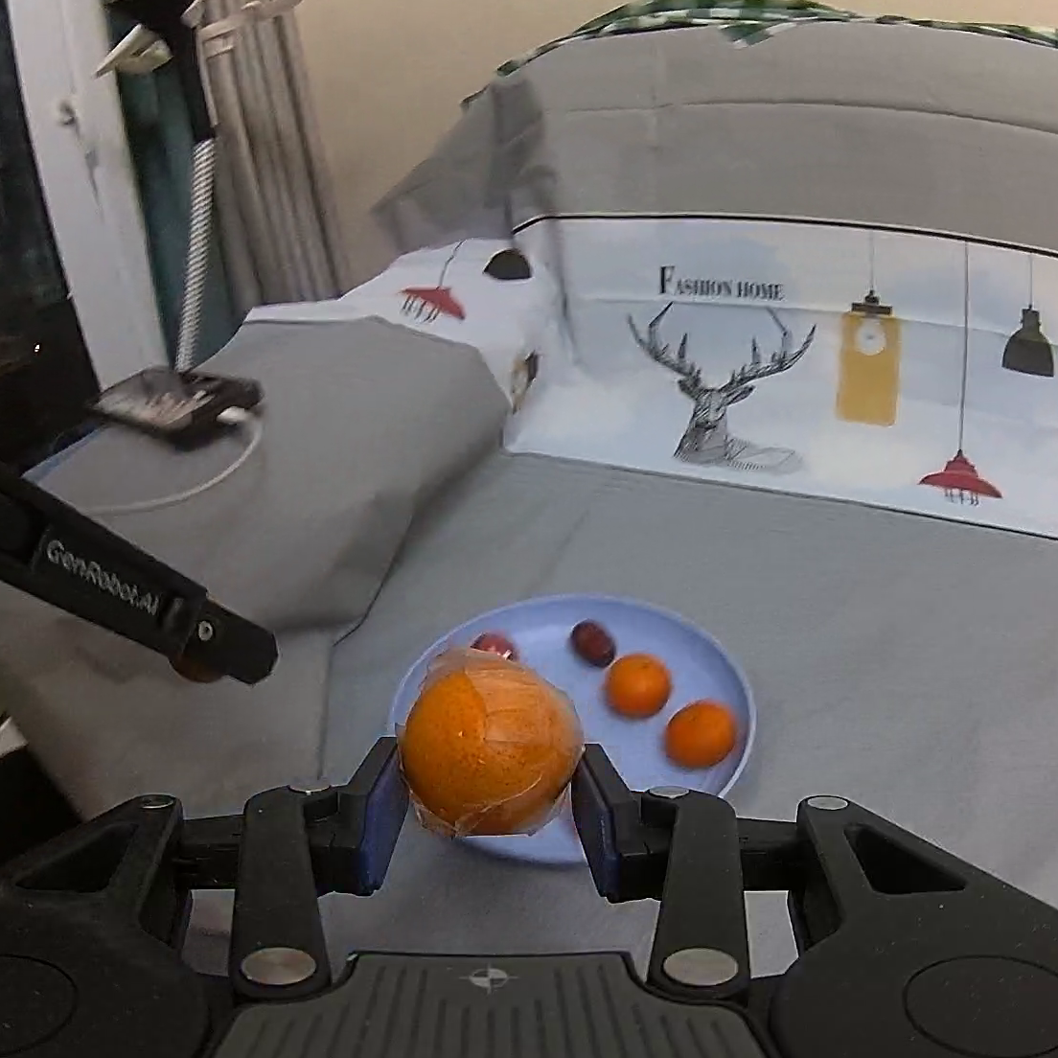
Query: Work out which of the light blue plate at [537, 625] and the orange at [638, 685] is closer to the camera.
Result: The orange
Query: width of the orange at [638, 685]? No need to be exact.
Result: 4 centimeters
